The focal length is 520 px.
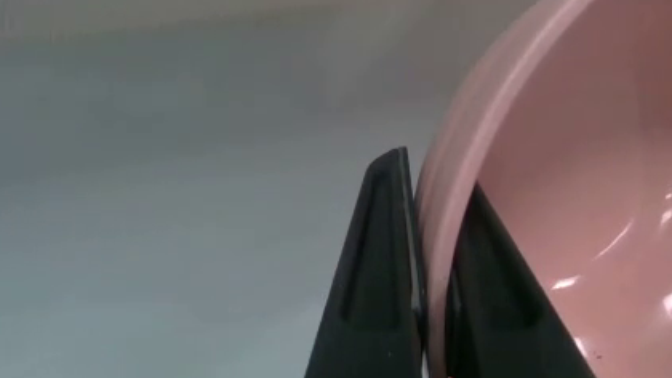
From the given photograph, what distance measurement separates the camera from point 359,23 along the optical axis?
0.498 feet

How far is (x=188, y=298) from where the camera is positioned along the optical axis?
0.230 meters

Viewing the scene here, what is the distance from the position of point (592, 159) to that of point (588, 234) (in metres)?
0.022

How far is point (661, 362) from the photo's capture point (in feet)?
0.460

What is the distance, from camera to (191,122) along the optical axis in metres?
0.161

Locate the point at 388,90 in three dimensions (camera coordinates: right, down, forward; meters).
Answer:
(0.018, -0.033, 0.178)

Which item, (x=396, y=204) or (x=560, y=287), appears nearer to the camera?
(x=396, y=204)

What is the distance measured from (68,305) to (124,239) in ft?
0.135

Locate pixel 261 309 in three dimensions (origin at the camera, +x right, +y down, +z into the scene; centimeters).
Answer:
(-3.7, 6.0, 26.1)

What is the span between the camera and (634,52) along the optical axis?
0.123m

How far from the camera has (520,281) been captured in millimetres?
82

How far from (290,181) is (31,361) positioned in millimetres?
135

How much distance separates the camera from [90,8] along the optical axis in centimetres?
12.3

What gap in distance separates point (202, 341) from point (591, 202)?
0.197 m

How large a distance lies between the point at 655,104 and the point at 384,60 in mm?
80

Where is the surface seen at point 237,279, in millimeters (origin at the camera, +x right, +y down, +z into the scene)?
(-43, 40, 233)

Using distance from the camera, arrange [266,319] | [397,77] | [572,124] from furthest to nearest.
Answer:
1. [266,319]
2. [397,77]
3. [572,124]

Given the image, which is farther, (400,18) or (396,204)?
(400,18)

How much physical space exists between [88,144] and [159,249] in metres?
0.057

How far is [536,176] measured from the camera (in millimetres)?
135

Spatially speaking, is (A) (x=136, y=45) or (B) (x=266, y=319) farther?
(B) (x=266, y=319)

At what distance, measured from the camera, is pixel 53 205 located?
0.548 ft

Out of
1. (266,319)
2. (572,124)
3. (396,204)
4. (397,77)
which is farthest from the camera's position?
(266,319)
